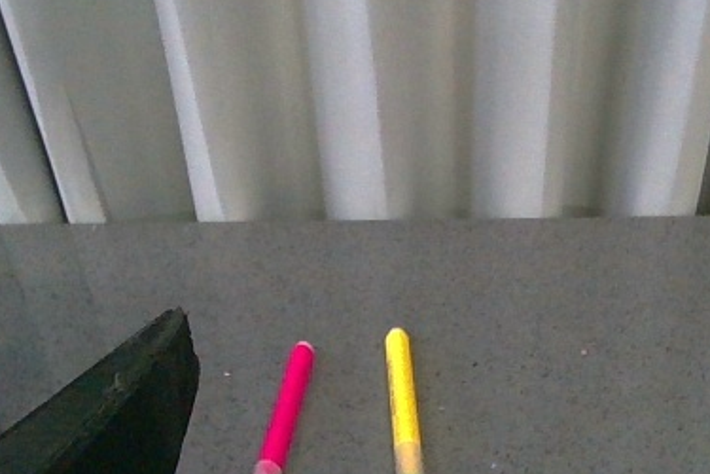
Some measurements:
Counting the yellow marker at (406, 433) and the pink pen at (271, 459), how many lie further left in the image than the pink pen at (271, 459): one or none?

none

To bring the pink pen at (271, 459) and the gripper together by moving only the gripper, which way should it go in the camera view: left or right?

left

